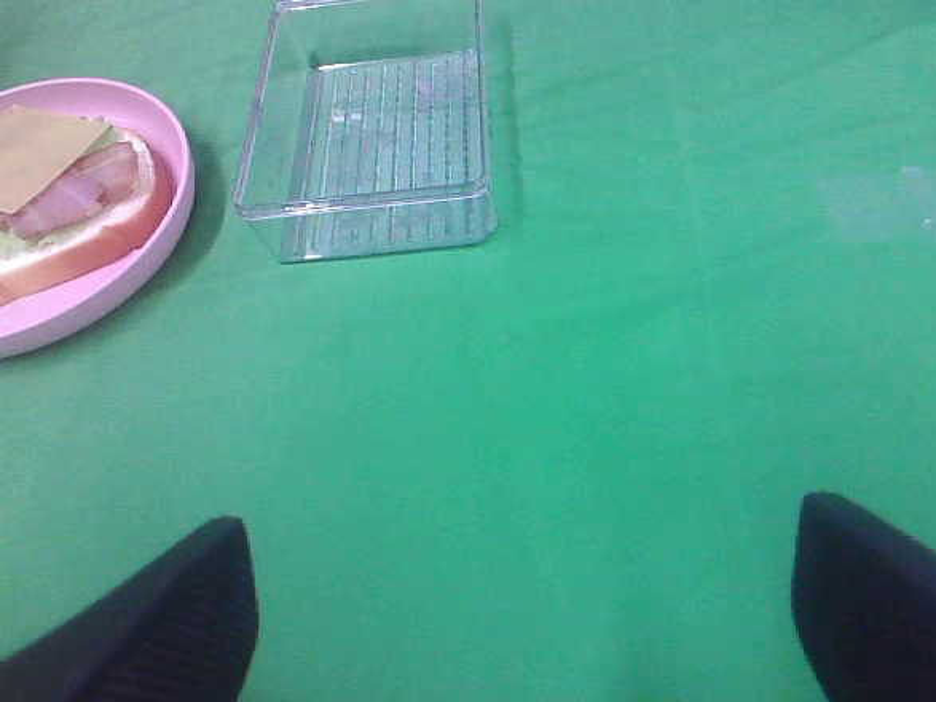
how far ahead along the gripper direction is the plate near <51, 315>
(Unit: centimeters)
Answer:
28.4 cm
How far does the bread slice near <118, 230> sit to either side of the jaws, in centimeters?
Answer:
20.9 cm left
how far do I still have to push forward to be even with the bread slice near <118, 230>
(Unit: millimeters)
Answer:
342 mm
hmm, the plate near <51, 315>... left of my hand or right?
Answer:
Left
